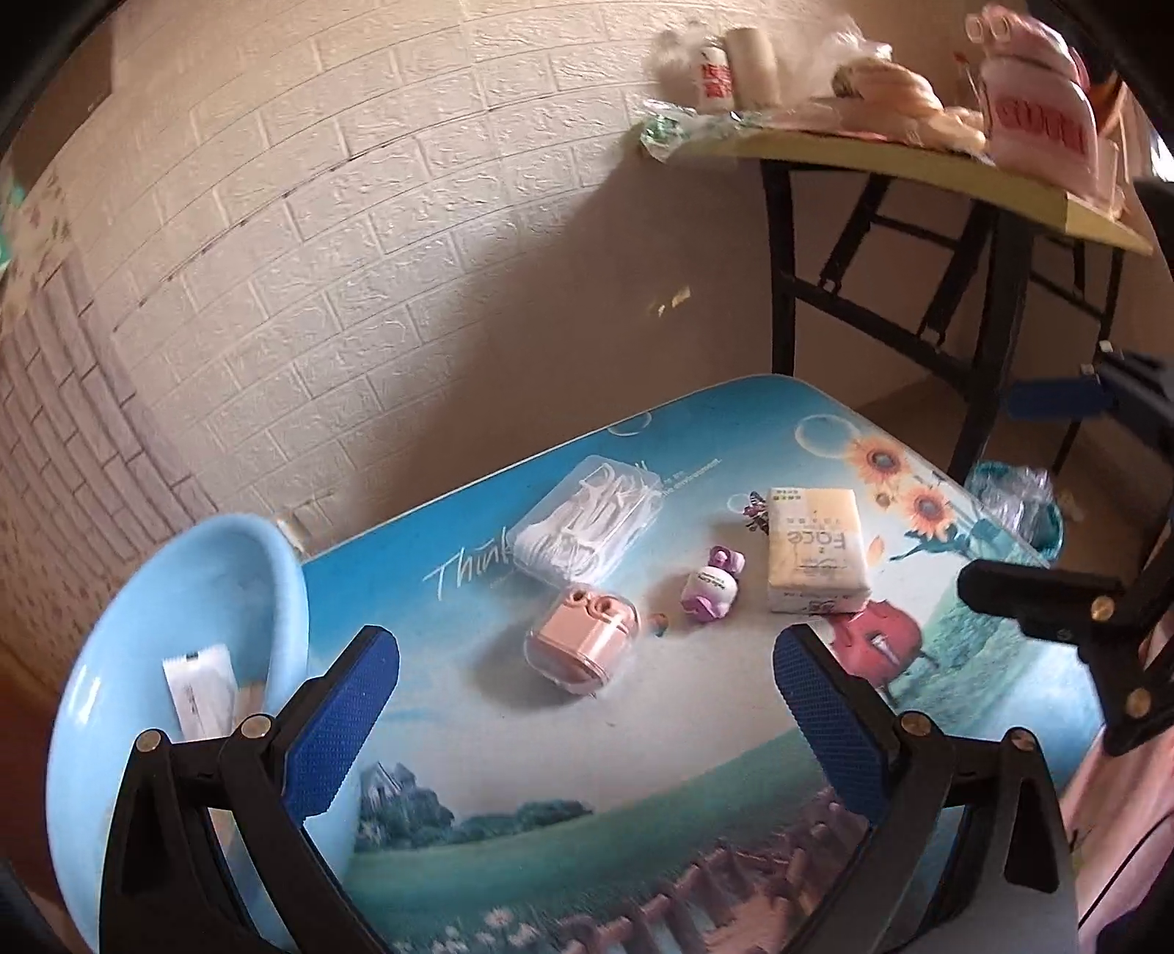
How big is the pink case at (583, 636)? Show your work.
Real span ≈ 4.4 cm
Edges: (554, 681), (611, 594)
Apparent span = √((611 − 554)² + (681 − 594)²) = 104 px
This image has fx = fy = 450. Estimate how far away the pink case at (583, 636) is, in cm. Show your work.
Depth = focal length × real span / apparent span = 450 × 4.4 / 104 = 19.0 cm
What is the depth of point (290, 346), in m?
0.543
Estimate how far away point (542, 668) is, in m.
0.178
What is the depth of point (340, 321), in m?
0.554
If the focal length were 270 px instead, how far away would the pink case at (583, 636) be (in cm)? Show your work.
Depth = focal length × real span / apparent span = 270 × 4.4 / 104 = 11.4 cm
